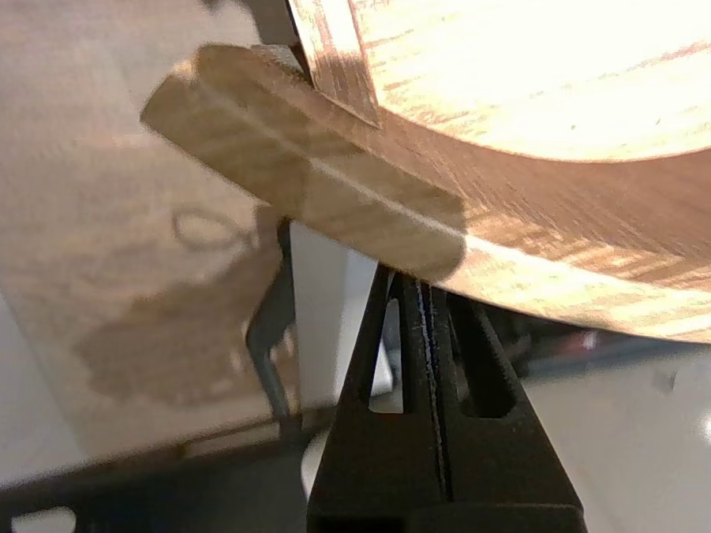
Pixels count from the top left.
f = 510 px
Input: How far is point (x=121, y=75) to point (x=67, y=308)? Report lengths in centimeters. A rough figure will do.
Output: roughly 37 cm
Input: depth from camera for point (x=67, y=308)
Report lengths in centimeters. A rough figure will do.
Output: I'd say 81 cm.
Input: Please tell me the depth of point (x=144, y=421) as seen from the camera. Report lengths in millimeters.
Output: 894 mm.
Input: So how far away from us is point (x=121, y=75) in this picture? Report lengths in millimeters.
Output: Roughly 692 mm.
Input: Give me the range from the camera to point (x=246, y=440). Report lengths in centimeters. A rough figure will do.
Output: Point (x=246, y=440) sits about 26 cm away.
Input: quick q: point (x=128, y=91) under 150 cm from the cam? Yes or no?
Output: yes
